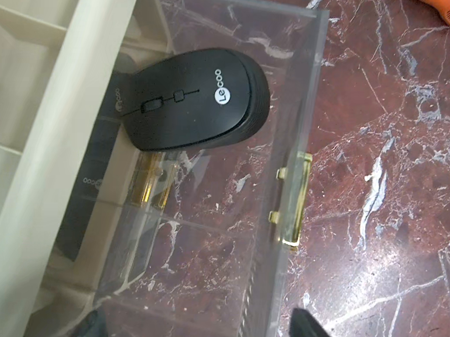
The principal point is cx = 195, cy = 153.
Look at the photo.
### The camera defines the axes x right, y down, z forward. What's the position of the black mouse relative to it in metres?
[0.000, -0.033, 0.183]

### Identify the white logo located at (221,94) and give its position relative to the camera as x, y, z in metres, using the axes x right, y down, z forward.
[0.015, -0.035, 0.178]

